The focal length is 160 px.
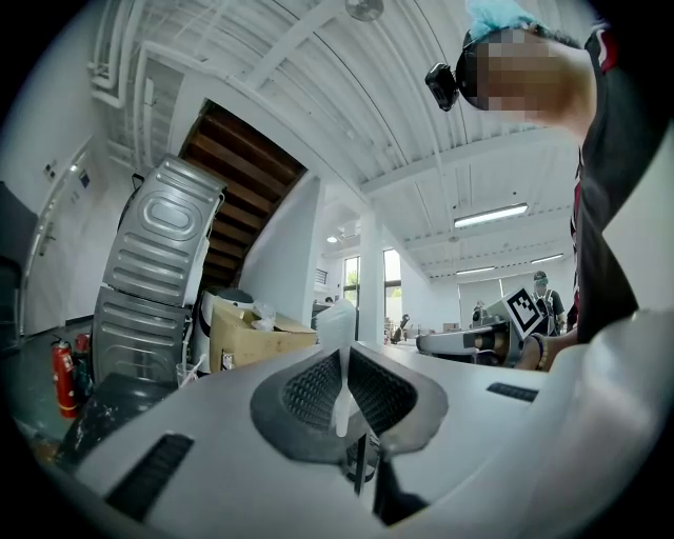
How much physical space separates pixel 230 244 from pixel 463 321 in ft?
22.561

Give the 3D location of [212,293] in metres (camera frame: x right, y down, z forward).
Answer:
(-1.235, 0.254, 1.314)

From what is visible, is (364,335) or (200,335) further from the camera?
(364,335)

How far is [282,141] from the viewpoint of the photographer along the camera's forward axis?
1.224 metres

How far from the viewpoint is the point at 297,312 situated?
1281 mm

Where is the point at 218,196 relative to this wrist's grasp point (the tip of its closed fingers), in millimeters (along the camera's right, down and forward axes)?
(-805, -528, 752)

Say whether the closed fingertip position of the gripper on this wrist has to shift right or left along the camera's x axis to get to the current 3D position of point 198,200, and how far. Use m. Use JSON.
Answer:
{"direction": "left", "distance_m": 0.872}

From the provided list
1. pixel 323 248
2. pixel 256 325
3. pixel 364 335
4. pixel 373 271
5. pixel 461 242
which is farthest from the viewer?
pixel 323 248

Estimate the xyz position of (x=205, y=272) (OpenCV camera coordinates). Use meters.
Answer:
(-2.054, 0.075, 2.057)

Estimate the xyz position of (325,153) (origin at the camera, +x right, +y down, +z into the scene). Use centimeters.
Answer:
(-12.7, -118.4, 143.7)

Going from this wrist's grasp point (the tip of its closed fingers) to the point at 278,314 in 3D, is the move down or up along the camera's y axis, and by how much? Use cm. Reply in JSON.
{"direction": "down", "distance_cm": 36.3}

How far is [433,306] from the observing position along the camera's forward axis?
5.068m

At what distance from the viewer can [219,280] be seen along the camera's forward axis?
89.62 inches

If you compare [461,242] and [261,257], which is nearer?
[261,257]

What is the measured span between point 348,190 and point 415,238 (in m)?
2.188

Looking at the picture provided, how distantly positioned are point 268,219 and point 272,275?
2.528ft

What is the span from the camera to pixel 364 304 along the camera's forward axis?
6.165 feet

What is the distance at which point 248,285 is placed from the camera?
7.064 ft

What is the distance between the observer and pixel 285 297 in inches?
56.88

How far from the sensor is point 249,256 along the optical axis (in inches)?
97.56

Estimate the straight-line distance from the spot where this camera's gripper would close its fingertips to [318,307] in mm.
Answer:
1496

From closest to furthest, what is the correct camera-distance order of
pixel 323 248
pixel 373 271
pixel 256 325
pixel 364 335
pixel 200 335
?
1. pixel 256 325
2. pixel 200 335
3. pixel 364 335
4. pixel 373 271
5. pixel 323 248

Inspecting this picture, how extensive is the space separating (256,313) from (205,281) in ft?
5.762

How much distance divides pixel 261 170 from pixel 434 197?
240.0 centimetres

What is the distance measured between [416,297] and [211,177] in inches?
237.12

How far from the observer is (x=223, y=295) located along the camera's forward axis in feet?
4.451
